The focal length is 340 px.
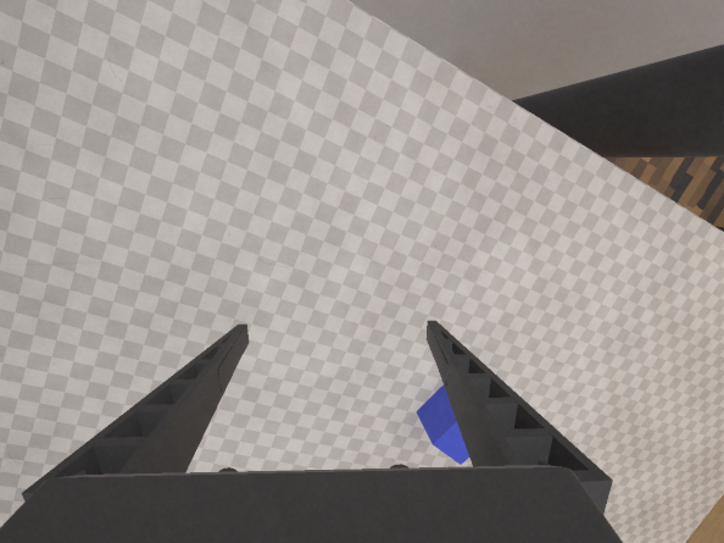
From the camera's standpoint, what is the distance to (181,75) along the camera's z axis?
0.194m

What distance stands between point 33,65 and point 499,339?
367mm

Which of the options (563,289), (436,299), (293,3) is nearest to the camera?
(293,3)

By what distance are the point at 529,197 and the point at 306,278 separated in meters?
0.183

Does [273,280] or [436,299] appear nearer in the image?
[273,280]

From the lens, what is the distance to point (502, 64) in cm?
71.6

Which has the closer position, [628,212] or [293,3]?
[293,3]

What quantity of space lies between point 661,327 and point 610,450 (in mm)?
149

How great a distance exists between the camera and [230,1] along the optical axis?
7.41 inches

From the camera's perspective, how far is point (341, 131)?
0.222 metres

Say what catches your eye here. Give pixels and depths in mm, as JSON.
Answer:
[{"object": "block", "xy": [443, 426], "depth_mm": 277}]

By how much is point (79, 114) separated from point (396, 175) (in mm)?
194

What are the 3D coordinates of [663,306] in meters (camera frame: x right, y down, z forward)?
(0.288, 0.033, 0.332)

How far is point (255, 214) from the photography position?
0.745 ft

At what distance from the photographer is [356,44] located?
0.683ft

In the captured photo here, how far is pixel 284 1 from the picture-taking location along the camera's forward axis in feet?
0.635

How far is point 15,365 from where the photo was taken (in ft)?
0.738

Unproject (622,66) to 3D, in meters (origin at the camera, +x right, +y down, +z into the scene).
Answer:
(0.436, -0.345, 0.571)
